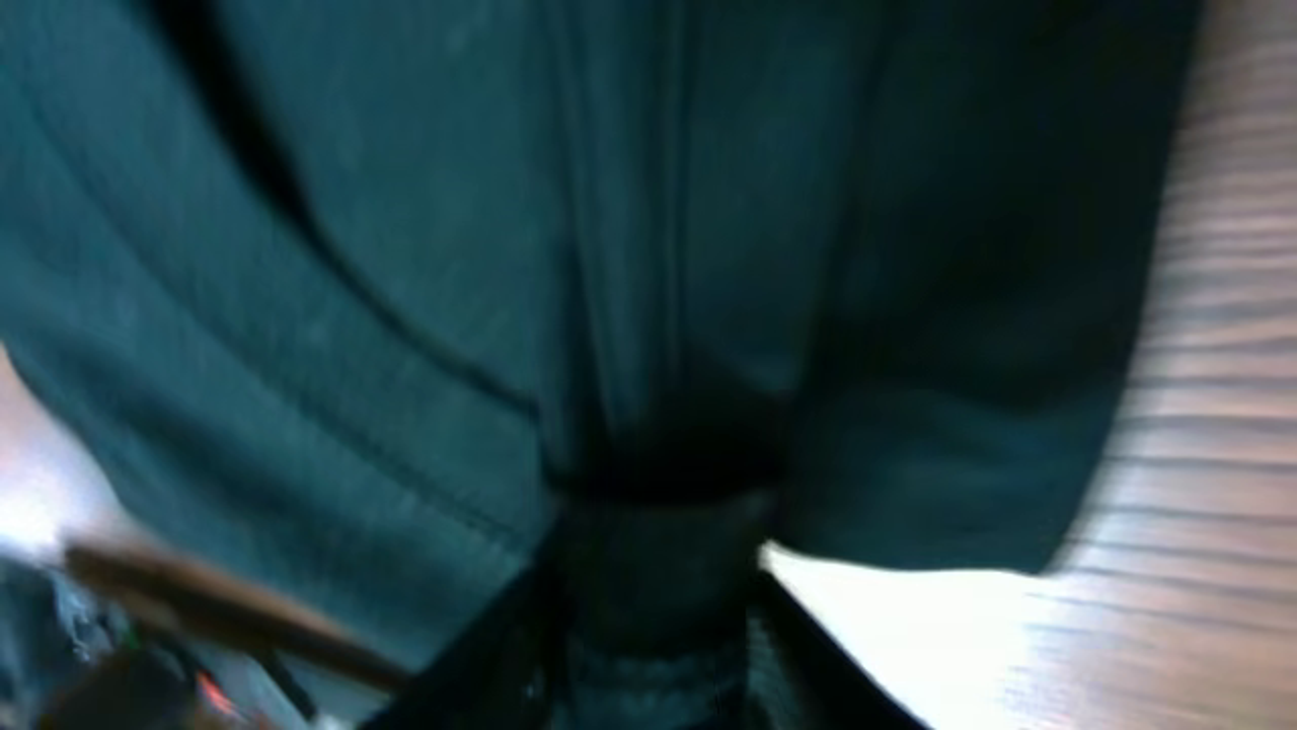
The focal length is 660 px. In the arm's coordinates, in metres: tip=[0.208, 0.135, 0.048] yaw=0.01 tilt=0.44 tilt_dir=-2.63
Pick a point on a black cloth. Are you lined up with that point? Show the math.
Black cloth: pixel (448, 252)
Where the gripper would land: (641, 604)
Offset right in the picture ≈ -0.067 m
Offset up in the picture ≈ 0.020 m
Picture right, in the arm's axes = (cos(yaw), sin(yaw)) = (cos(0.01), sin(0.01)) = (1.000, 0.010)
Picture up, in the arm's axes = (-sin(yaw), cos(yaw)) = (-0.010, 1.000)
Move = offset right × picture right + offset up × picture up = -0.067 × (1.000, 0.010) + 0.020 × (-0.010, 1.000) = (-0.067, 0.019) m
Goal = tip + move = (0.208, 0.135) + (-0.067, 0.019) = (0.141, 0.154) m
Length of the move = √((-0.067)² + 0.019²) = 0.070 m
Lined up (within 0.02 m)? 0.070 ≥ 0.02, so no
